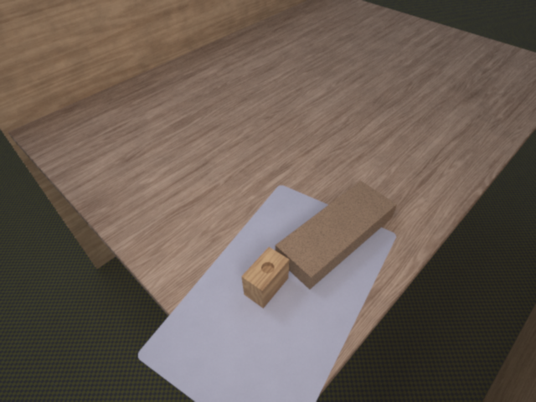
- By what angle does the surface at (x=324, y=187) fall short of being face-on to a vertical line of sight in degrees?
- 0°.
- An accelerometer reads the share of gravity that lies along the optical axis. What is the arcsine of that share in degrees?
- 48°.
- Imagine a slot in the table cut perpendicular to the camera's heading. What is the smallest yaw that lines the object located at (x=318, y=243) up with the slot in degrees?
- 42°.
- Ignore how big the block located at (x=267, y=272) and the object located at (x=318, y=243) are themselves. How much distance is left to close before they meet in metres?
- 0.012 meters.
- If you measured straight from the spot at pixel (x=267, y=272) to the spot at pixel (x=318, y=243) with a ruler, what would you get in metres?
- 0.119 meters.
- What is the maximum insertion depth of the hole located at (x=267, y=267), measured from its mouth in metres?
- 0.012 meters.
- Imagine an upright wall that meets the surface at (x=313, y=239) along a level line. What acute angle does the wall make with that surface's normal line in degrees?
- 0°.
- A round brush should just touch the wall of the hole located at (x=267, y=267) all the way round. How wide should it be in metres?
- 0.023 meters.
